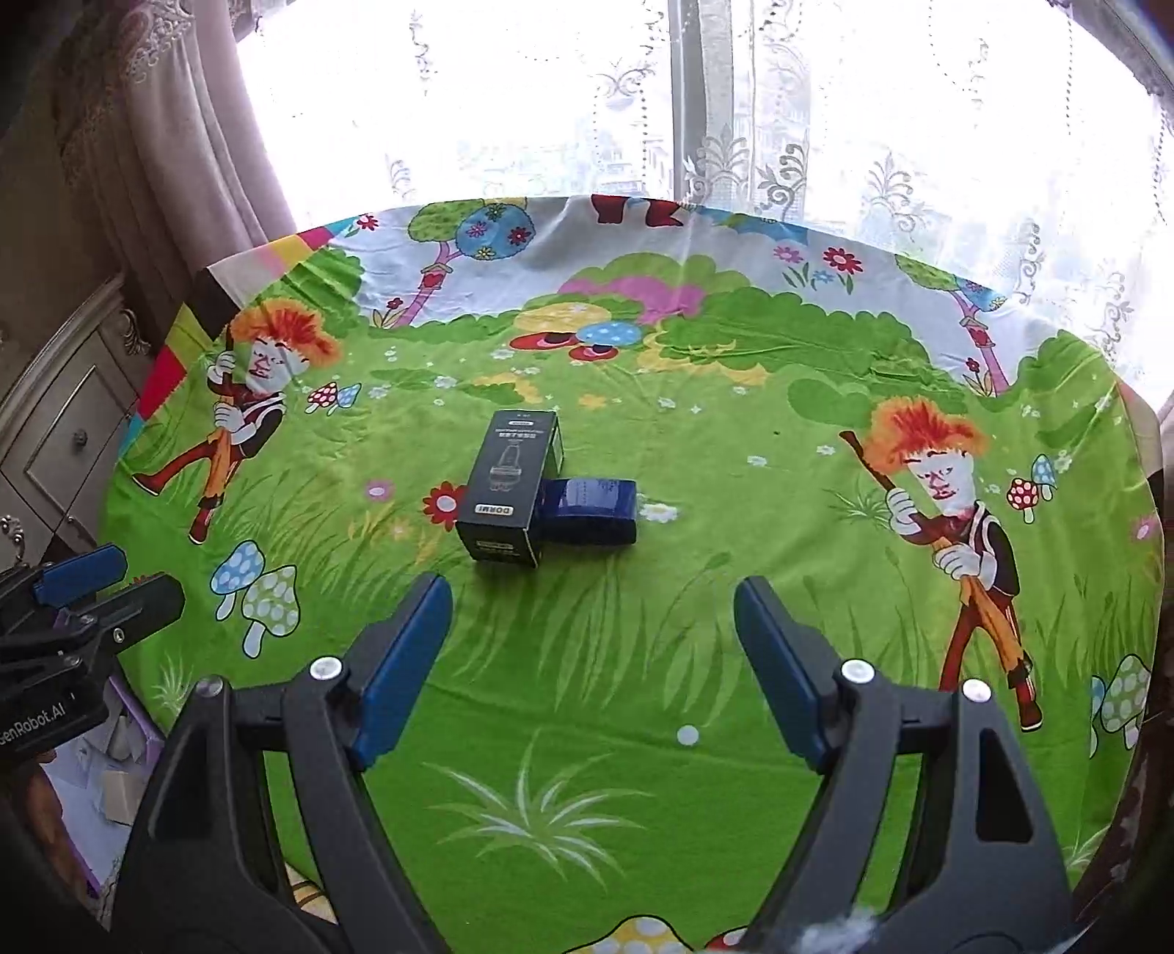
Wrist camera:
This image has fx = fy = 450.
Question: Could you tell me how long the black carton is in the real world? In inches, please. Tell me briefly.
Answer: Maybe 3.5 inches.

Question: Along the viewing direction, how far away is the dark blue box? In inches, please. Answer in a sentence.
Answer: It's 9.0 inches away.

